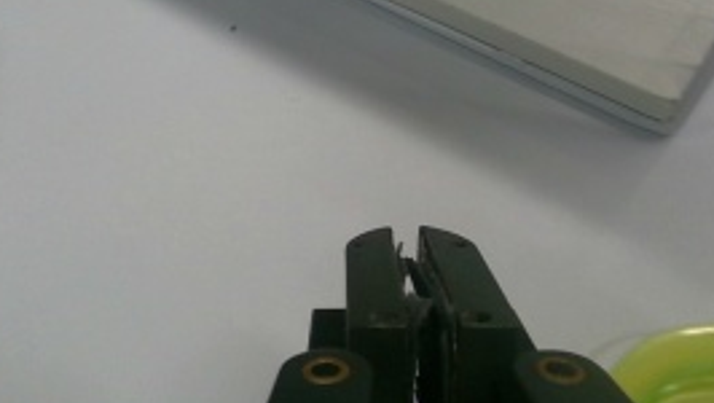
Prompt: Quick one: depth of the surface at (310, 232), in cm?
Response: 19 cm.

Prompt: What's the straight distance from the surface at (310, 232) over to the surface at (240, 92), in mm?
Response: 66 mm.

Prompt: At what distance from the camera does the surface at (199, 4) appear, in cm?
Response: 25 cm.

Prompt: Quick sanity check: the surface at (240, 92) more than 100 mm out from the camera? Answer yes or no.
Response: Yes.

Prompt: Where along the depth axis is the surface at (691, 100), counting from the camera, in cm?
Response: 19 cm.

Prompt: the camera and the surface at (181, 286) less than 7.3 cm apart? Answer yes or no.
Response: No.

